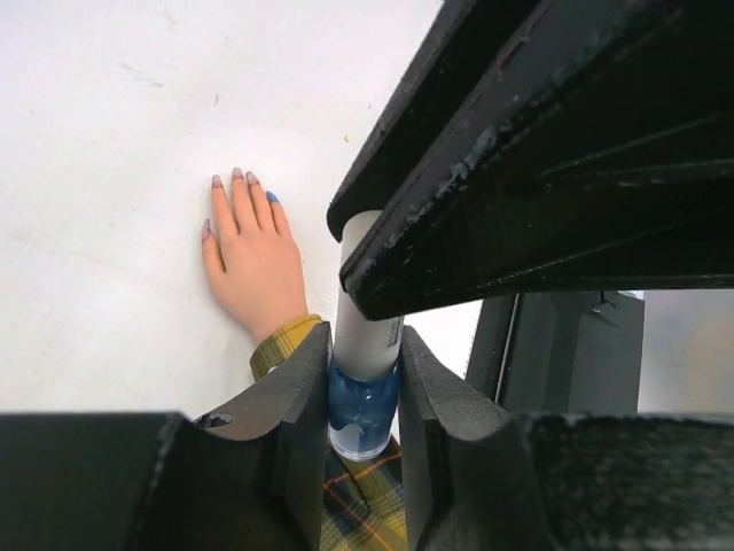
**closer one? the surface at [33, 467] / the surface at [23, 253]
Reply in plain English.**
It's the surface at [33, 467].

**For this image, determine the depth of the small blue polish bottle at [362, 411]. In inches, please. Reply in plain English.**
The camera is 4.6 inches from the small blue polish bottle at [362, 411].

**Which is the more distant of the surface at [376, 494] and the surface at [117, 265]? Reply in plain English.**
The surface at [117, 265] is the more distant one.

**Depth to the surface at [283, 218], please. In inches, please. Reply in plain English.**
Depth: 17.4 inches.

